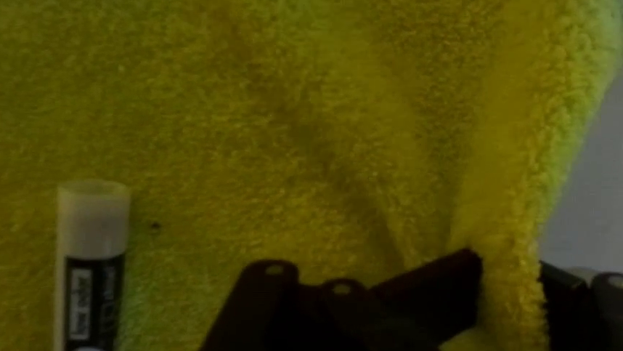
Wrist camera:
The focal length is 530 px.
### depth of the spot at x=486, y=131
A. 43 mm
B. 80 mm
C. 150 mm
C

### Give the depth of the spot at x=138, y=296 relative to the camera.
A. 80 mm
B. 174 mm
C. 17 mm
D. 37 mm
B

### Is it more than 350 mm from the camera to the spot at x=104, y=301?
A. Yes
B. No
B

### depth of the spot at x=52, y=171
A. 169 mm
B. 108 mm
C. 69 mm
A

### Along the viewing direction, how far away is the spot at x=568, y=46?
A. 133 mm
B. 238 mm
A

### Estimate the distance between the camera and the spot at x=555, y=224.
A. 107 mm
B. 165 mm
B

